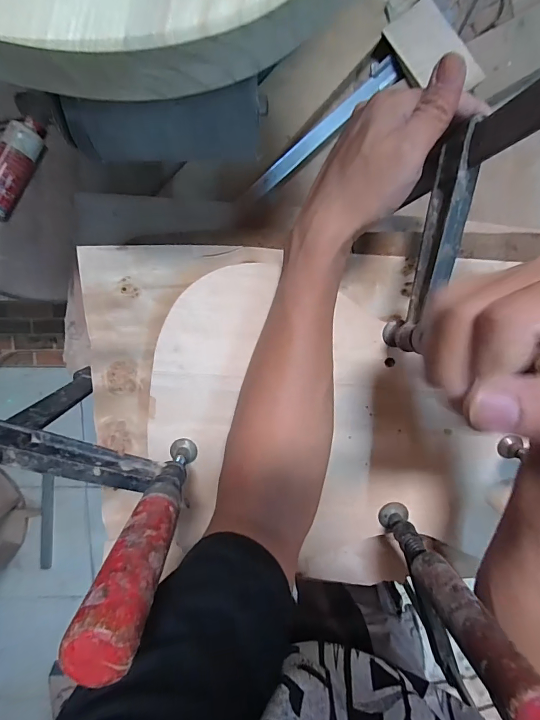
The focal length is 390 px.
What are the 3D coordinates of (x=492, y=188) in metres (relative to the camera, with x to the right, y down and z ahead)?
(0.283, -0.218, 0.491)

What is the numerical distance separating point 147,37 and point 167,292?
8.22 inches

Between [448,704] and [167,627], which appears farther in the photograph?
[448,704]

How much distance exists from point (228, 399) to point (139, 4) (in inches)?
10.22

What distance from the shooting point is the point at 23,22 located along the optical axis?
0.162 metres

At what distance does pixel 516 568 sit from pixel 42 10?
15.33 inches

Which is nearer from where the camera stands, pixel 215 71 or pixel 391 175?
pixel 215 71

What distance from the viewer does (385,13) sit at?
16.61 inches

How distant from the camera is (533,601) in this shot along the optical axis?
0.798 feet

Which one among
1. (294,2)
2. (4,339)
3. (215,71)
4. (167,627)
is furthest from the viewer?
(4,339)

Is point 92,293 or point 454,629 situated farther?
point 92,293

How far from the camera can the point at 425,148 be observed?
0.247 m

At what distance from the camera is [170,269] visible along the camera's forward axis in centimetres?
35.1

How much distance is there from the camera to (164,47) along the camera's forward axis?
0.167 meters

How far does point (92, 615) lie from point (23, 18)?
252mm

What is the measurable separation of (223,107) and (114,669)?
286 millimetres

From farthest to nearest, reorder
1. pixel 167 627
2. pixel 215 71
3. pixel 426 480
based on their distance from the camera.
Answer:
1. pixel 426 480
2. pixel 167 627
3. pixel 215 71

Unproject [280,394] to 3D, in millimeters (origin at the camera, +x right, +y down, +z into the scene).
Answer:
(8, 26, 291)

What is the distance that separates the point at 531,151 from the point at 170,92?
47.2 cm

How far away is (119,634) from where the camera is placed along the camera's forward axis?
0.526 ft

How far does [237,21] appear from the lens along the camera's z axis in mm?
165

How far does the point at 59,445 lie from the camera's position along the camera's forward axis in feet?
0.995

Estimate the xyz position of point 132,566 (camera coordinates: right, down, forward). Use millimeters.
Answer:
(-68, 103, 192)
